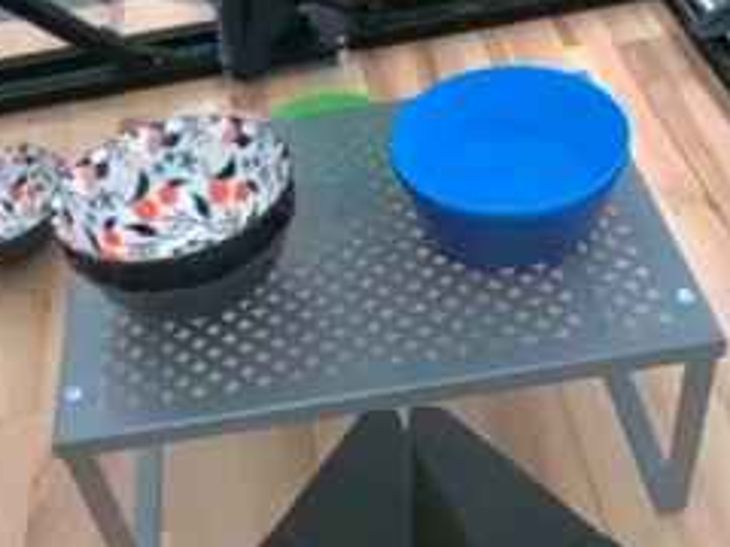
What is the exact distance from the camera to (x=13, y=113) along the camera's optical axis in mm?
924

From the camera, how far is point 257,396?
0.466 meters

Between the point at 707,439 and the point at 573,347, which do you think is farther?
the point at 707,439

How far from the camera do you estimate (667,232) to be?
516mm

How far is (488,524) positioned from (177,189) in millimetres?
425

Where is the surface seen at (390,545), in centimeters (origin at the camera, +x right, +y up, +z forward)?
(0.2, -2.0, 7.3)

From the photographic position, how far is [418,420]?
10.2 centimetres

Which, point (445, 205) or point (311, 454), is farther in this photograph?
point (311, 454)

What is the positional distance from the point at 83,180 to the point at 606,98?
10.61 inches

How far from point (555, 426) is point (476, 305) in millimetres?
165

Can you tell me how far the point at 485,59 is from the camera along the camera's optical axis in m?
0.917

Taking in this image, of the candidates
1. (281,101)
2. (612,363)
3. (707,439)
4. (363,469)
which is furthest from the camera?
(281,101)

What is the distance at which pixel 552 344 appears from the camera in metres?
0.472

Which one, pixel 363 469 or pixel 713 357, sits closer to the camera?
pixel 363 469

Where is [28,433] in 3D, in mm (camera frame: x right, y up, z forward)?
(-227, -108, 653)

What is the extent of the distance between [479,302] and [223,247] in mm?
134

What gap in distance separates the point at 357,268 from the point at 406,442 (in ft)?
1.393

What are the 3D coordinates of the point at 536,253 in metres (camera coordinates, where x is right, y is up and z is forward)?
(0.083, 0.010, 0.490)

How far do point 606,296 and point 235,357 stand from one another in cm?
18.4

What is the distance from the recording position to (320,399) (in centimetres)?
46.2

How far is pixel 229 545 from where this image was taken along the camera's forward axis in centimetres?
58.3

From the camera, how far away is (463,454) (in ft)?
0.304

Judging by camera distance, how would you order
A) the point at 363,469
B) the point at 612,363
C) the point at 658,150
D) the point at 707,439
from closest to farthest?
1. the point at 363,469
2. the point at 612,363
3. the point at 707,439
4. the point at 658,150
